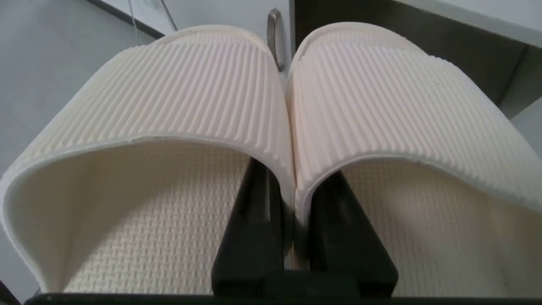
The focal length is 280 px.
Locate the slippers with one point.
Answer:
[372, 93]

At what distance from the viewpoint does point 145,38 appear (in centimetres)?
107.1

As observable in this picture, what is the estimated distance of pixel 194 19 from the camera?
77.7 cm
